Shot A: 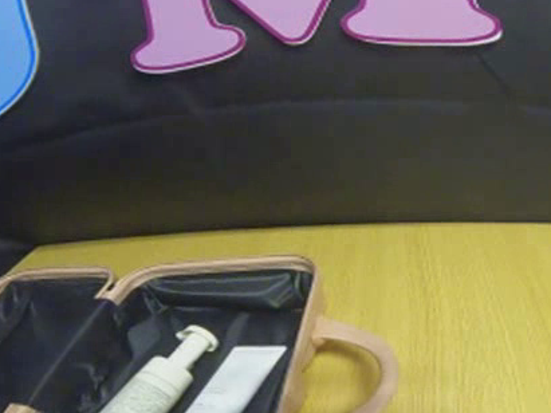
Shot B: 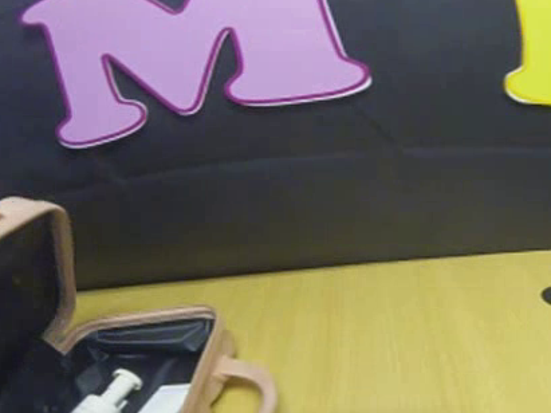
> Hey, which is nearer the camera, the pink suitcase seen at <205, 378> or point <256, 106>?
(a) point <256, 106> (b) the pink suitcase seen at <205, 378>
(b) the pink suitcase seen at <205, 378>
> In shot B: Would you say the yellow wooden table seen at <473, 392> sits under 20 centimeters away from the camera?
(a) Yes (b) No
(b) No
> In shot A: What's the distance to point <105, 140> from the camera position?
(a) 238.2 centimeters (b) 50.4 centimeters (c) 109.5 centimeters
(b) 50.4 centimeters
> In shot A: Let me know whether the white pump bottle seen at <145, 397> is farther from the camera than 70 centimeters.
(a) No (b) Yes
(a) No
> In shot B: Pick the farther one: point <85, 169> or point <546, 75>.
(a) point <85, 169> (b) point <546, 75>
(a) point <85, 169>
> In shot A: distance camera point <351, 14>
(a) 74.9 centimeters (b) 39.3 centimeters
(b) 39.3 centimeters
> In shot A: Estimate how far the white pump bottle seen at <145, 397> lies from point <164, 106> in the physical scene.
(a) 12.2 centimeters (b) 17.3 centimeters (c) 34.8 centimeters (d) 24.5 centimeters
(c) 34.8 centimeters
